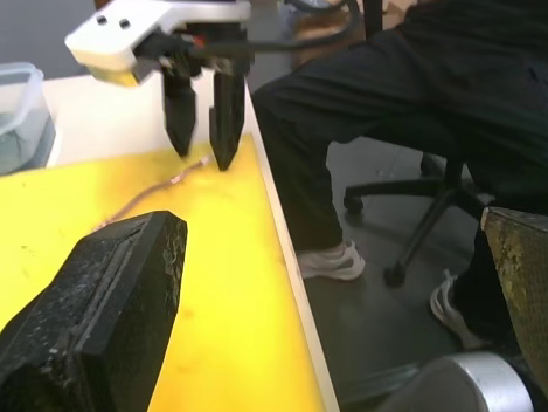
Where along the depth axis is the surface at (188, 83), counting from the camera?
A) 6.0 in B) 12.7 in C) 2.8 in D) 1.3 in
B) 12.7 in
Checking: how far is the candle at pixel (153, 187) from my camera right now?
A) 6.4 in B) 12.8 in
B) 12.8 in
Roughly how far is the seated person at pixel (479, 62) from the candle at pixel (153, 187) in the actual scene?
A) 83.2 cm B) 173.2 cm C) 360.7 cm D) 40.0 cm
A) 83.2 cm
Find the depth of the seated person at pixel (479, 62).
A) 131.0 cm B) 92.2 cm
B) 92.2 cm
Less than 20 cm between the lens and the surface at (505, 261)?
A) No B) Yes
B) Yes
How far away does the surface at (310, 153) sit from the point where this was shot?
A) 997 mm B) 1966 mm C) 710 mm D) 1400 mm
A) 997 mm
